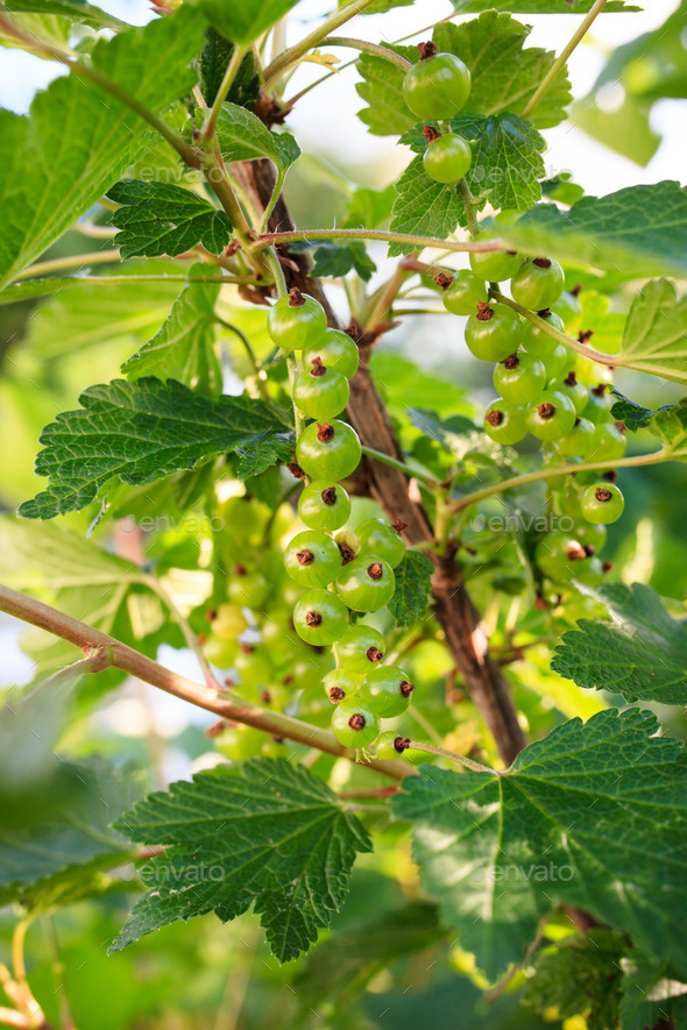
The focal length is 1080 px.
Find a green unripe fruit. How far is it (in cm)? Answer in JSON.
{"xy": [436, 85], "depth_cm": 13.7}
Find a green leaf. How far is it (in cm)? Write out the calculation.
Location: (143, 438)
Edge pixels: (36, 466), (274, 407)
Size in pixels = sqrt((274 - 36)^2 + (466 - 407)^2) = 245 px
True size: about 3.3 cm
Distance = focal length * true size / size in pixels = 1080 * 3.3 / 245 = 14.5 cm
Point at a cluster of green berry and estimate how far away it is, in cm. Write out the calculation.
Location: (325, 538)
Edge pixels: (297, 290), (367, 744)
Size in pixels = sqrt((367 - 297)^2 + (744 - 290)^2) = 459 px
True size: about 5.8 cm
Distance = focal length * true size / size in pixels = 1080 * 5.8 / 459 = 13.6 cm
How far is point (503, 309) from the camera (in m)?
0.14
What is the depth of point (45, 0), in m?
0.13
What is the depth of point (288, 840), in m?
0.15
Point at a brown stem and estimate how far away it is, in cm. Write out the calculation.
Location: (397, 496)
Edge pixels: (253, 161), (514, 757)
Size in pixels = sqrt((514 - 253)^2 + (757 - 161)^2) = 651 px
True size: about 10.3 cm
Distance = focal length * true size / size in pixels = 1080 * 10.3 / 651 = 17.1 cm
